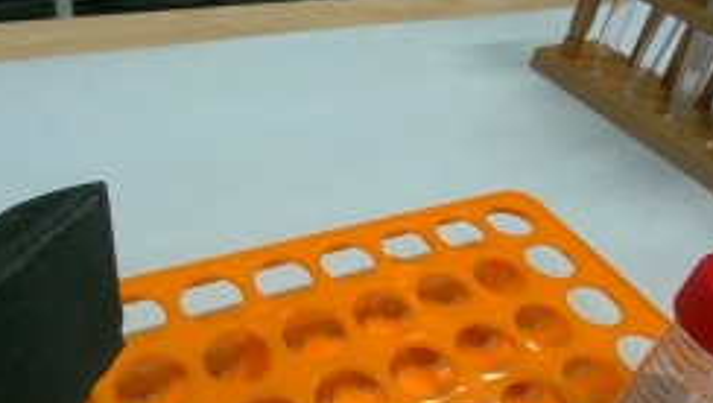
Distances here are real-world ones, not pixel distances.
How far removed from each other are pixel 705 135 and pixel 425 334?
0.288m

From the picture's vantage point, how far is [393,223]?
0.733 feet

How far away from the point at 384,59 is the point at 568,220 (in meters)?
0.179

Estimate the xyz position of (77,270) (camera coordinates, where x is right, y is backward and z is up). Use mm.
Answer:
(-34, -78, -8)

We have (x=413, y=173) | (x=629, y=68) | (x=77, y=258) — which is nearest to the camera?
(x=77, y=258)

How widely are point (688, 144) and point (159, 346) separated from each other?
32.8cm

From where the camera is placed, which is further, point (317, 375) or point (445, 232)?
point (445, 232)

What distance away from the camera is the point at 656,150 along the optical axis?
38.6cm

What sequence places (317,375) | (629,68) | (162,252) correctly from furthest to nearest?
1. (629,68)
2. (162,252)
3. (317,375)

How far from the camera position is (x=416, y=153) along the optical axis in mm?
350

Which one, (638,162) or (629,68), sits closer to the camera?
(638,162)

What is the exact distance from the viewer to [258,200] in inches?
11.83

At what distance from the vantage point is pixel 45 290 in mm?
72

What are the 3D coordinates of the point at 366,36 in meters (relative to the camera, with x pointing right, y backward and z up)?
(0.008, -0.460, 0.120)

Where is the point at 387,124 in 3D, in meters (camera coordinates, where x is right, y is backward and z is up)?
(0.018, -0.369, 0.045)

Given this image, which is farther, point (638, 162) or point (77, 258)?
point (638, 162)

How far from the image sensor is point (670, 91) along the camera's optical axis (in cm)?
42.4

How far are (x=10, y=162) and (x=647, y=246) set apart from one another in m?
0.309

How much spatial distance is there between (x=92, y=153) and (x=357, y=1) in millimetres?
325

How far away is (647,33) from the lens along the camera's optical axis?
0.421 metres

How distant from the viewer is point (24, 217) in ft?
0.250

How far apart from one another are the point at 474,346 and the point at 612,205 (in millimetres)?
184

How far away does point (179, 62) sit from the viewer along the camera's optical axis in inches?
15.47
